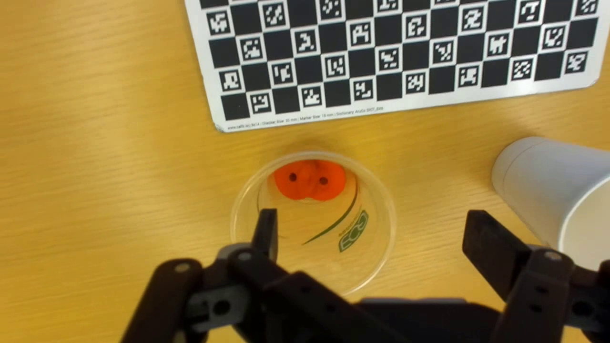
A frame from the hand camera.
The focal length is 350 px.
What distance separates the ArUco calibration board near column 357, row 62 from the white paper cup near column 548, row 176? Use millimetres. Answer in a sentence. Between the ArUco calibration board near column 357, row 62 and the white paper cup near column 548, row 176, the distance is 152 millimeters.
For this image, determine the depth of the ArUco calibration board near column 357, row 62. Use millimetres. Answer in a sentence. In camera coordinates, the ArUco calibration board near column 357, row 62 has a depth of 262 millimeters.
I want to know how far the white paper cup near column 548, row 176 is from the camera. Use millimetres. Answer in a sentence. From the lens, the white paper cup near column 548, row 176 is about 232 millimeters away.
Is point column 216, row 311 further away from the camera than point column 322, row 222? No
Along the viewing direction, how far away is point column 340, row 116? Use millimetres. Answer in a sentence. The z-distance from the camera to point column 340, row 116 is 279 millimeters.
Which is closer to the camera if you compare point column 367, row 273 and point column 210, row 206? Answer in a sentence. Comparing how far point column 367, row 273 and point column 210, row 206 are from the camera, the nearer is point column 367, row 273.
